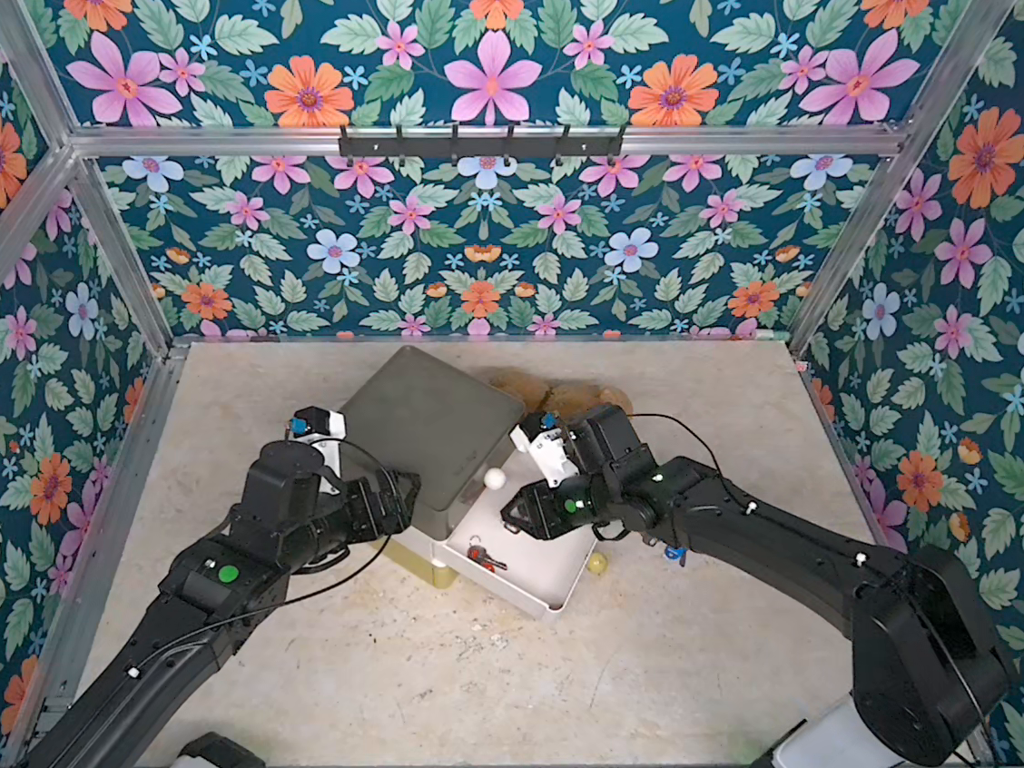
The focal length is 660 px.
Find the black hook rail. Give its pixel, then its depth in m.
(400, 144), 0.940 m
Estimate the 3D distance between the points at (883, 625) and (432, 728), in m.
0.544
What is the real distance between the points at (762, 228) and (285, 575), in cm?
94.6
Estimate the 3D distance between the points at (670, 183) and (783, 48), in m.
0.226
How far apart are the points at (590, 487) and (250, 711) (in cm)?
51.2
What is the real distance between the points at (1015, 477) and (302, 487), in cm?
84.6
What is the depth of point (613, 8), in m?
0.828
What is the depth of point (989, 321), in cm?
84.1
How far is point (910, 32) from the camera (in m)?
0.853
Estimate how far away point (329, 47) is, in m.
0.864
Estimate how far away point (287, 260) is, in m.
1.139
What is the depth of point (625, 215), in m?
1.074
